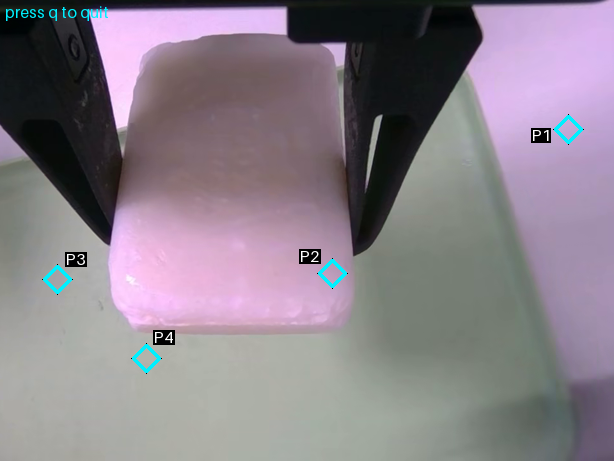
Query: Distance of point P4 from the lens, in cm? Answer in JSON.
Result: {"result_cm": 26.9}
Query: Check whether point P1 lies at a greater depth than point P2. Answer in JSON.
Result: {"result": true}
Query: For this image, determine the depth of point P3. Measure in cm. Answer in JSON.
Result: {"result_cm": 27.6}
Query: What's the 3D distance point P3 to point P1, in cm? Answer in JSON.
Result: {"result_cm": 35.4}
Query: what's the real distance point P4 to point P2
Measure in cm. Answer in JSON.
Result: {"result_cm": 21.2}
